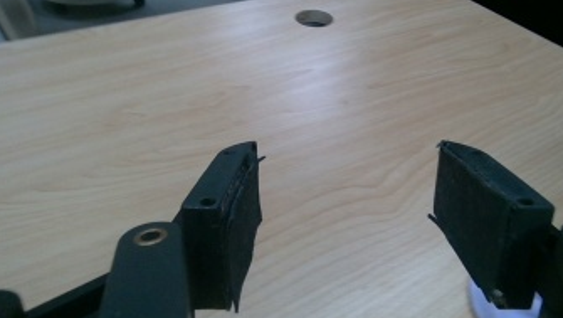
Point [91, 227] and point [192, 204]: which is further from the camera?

point [91, 227]

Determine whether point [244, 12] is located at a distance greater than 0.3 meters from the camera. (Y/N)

Y.

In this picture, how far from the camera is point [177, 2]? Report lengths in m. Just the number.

1.630

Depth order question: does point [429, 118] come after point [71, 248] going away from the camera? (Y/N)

Y.

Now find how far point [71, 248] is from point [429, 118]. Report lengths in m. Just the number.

0.298

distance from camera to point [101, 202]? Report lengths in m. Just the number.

0.265

